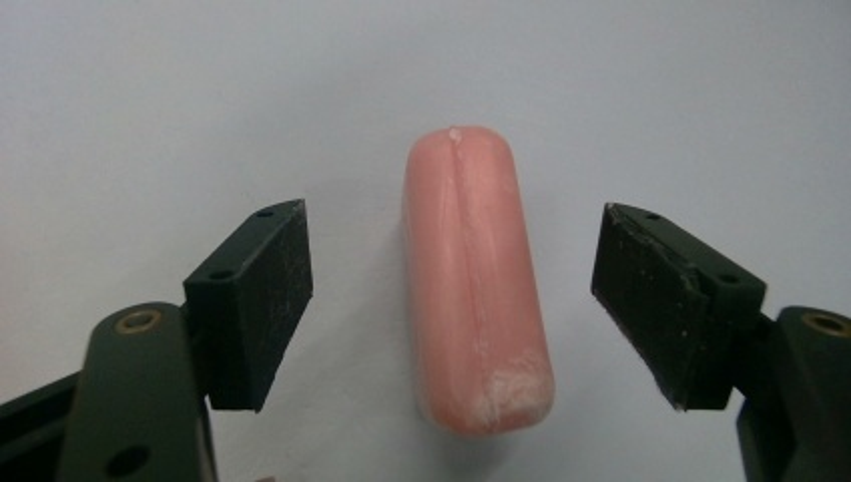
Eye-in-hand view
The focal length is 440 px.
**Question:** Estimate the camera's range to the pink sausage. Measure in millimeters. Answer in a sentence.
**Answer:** The camera is separated from the pink sausage by 94 millimeters.

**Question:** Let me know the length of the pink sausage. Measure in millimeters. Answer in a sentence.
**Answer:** The length of the pink sausage is about 75 millimeters.

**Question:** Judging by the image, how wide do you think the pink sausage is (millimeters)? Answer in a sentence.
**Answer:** The estimated width of the pink sausage is 30 millimeters.

